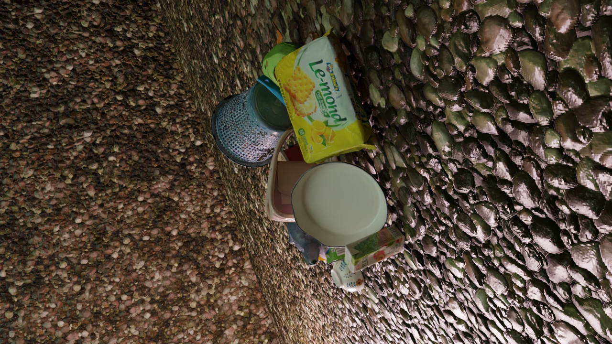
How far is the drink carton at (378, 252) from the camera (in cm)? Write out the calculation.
Endpoints: (345, 262), (403, 235)
True size ≈ 13.2 cm
Size in the image = sqrt((403 - 345)^2 + (262 - 235)^2) = 64 px
Focal length ≈ 440 px
Depth = focal length * true size / size in the image = 440 * 13.2 / 64 = 90.8 cm
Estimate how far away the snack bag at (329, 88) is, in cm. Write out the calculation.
Endpoints: (302, 46), (341, 154)
True size ≈ 23.0 cm
Size in the image = sqrt((341 - 302)^2 + (154 - 46)^2) = 115 px
Depth = focal length * true size / size in the image = 440 * 23.0 / 115 = 88.0 cm
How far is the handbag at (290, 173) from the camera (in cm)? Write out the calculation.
Endpoints: (292, 128), (285, 222)
True size ≈ 22.2 cm
Size in the image = sqrt((292 - 285)^2 + (222 - 128)^2) = 94 px
Depth = focal length * true size / size in the image = 440 * 22.2 / 94 = 103.9 cm
